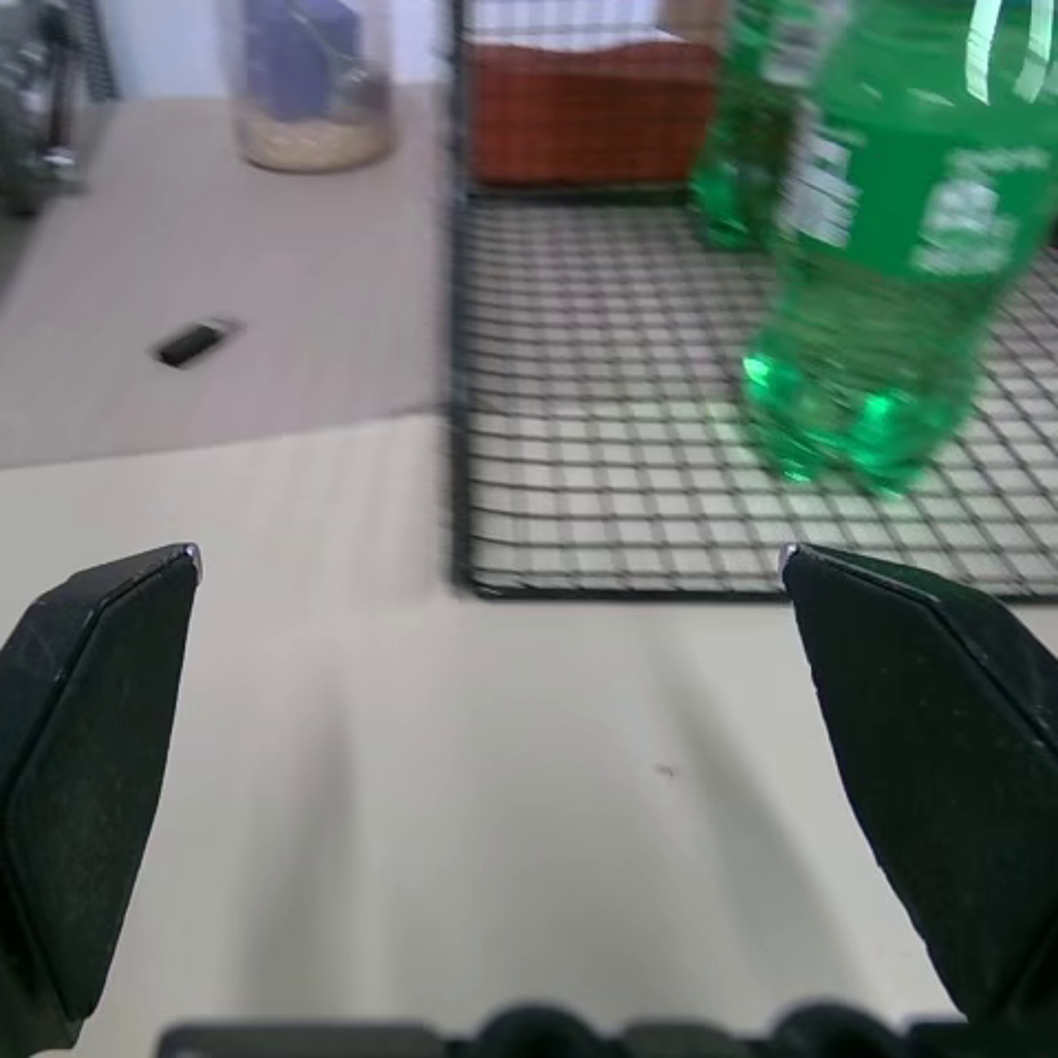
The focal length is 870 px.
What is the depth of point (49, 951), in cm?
6.4
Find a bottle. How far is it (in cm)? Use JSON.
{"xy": [948, 115], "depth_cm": 18.1}
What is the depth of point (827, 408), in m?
0.232
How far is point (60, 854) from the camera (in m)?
0.066
